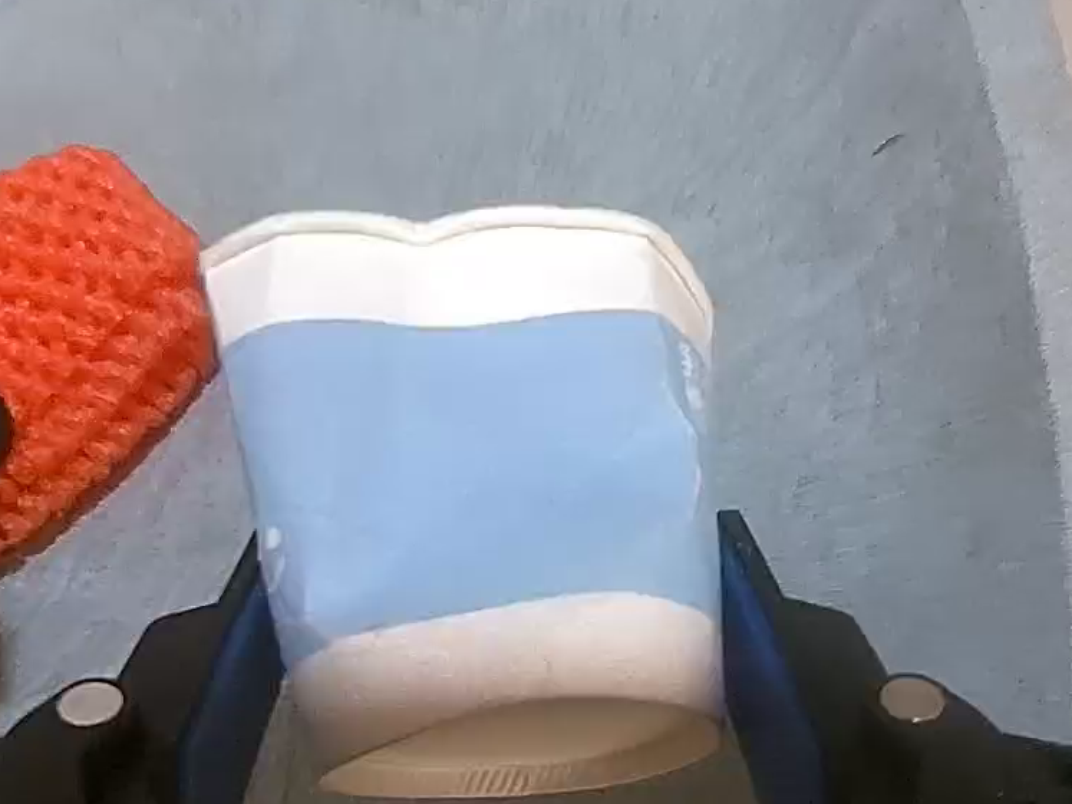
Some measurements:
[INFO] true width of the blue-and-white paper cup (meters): 0.054
